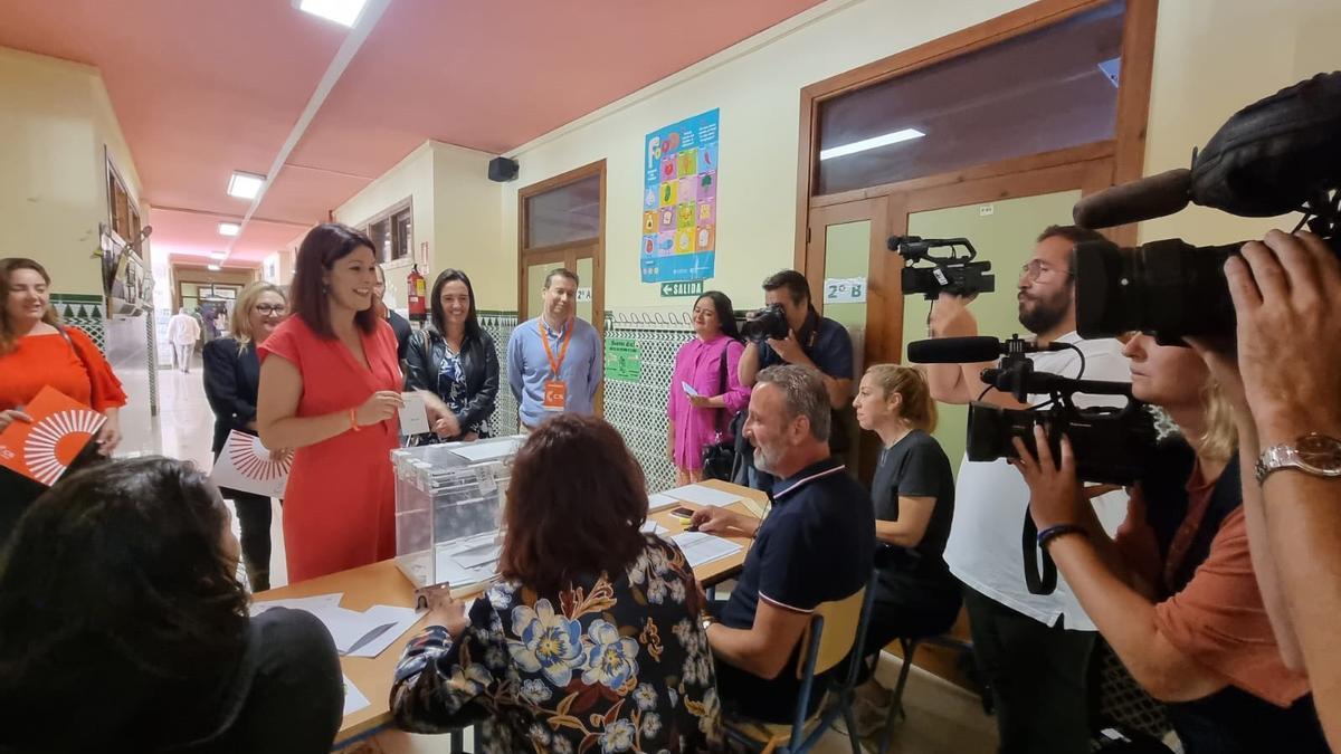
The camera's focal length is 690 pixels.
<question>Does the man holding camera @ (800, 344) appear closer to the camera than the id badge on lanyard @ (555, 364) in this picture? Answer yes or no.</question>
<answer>yes</answer>
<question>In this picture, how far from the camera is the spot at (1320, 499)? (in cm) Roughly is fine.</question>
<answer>76 centimeters or so.</answer>
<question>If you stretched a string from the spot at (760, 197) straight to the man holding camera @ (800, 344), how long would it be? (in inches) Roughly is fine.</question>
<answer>~32 inches</answer>
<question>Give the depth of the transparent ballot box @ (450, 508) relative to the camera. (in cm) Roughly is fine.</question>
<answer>About 175 centimeters from the camera.</answer>
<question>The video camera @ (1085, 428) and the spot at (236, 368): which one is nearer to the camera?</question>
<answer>That's the video camera @ (1085, 428).</answer>
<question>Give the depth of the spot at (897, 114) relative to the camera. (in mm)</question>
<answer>It's about 2827 millimeters away.</answer>
